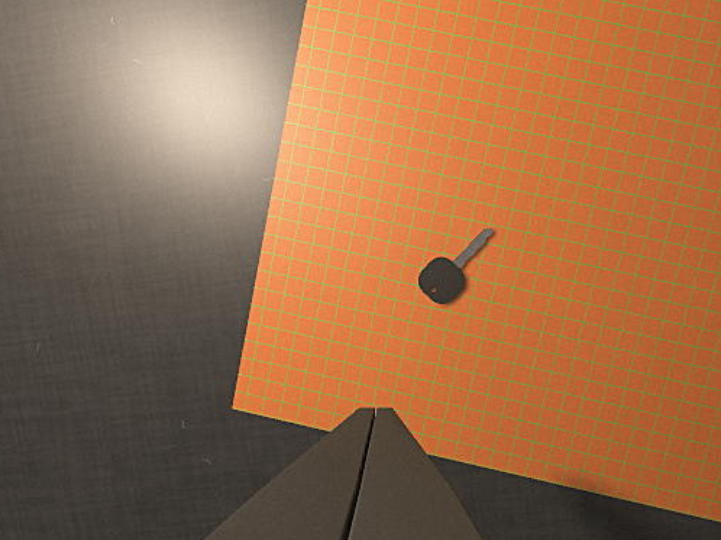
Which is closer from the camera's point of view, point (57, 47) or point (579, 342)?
point (579, 342)

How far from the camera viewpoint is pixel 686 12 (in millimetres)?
227

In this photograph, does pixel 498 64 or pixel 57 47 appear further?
pixel 57 47

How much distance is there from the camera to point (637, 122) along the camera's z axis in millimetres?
236

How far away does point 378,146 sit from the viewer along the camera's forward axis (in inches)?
10.22

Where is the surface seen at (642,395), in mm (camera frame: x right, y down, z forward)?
(174, 78, 249)

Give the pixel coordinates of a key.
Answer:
[449, 272]

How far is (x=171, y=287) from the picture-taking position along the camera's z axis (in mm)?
288

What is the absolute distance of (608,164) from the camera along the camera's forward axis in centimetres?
24.1

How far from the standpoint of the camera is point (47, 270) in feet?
0.980

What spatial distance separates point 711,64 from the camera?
0.228 m

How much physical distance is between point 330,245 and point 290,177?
0.049m

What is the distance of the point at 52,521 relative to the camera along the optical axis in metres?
0.315

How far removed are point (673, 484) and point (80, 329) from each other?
1.290 ft

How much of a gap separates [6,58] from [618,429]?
0.448 m

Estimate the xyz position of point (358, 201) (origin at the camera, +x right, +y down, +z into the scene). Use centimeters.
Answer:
(0.0, -4.2, 26.4)

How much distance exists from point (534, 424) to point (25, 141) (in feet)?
1.212
